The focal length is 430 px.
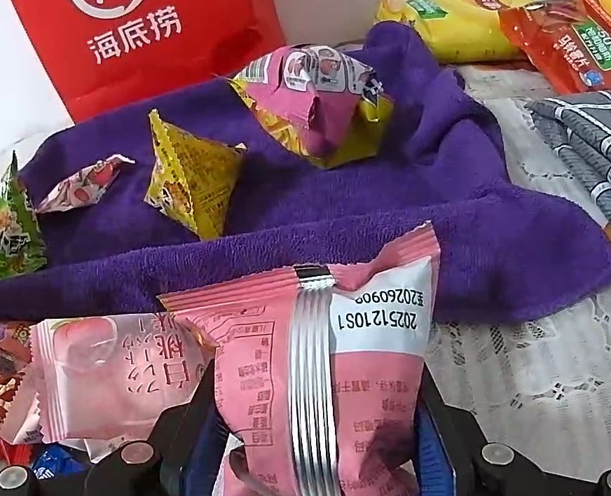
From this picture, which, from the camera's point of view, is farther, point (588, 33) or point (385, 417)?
point (588, 33)

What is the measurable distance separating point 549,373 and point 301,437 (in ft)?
0.31

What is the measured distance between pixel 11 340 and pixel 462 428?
208mm

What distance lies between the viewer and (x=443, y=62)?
32.6 centimetres

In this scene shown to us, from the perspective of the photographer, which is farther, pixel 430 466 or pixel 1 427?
pixel 1 427

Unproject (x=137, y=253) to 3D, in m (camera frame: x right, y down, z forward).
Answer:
(-0.069, 0.002, 0.167)

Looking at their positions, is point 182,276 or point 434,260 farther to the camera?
point 182,276

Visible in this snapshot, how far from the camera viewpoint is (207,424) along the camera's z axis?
0.286 feet

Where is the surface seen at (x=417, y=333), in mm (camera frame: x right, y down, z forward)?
(25, 19, 92)

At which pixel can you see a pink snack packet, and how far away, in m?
(334, 387), 0.084 m

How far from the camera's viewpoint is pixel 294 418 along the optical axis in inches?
3.21

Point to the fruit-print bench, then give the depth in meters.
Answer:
(520, 394), 0.123 meters

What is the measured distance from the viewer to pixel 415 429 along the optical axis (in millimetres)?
91

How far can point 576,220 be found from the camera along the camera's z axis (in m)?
0.14

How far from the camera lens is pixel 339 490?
0.08m

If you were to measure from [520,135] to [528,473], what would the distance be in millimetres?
217

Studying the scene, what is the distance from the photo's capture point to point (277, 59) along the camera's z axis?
0.679ft

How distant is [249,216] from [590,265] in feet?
0.53

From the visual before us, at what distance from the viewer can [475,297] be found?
14.3 centimetres
